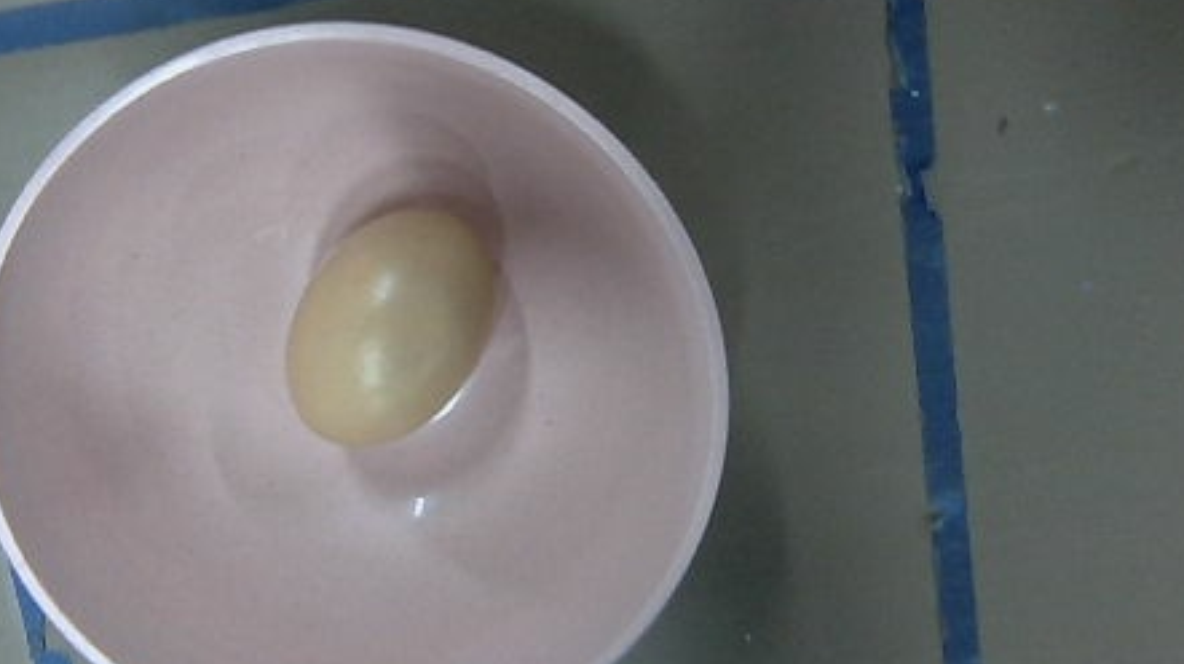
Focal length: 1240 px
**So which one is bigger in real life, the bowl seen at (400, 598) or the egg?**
The bowl

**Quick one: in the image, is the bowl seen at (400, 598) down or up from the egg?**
Down

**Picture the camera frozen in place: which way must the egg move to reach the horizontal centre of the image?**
Right

